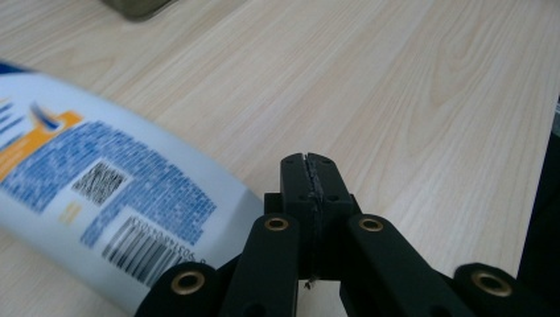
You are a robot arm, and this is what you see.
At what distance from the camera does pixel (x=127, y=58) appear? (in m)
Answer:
The z-distance from the camera to pixel (x=127, y=58) is 0.16 m.
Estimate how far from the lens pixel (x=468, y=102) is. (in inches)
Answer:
The depth of pixel (x=468, y=102) is 7 in.
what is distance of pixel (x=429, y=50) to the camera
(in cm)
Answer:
Looking through the camera, pixel (x=429, y=50) is about 20 cm away.
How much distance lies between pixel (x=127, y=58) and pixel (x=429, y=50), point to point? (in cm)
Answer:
The actual distance between pixel (x=127, y=58) and pixel (x=429, y=50) is close to 20 cm.
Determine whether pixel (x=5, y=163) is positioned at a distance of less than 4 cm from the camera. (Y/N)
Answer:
N
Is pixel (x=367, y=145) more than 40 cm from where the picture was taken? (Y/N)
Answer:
N
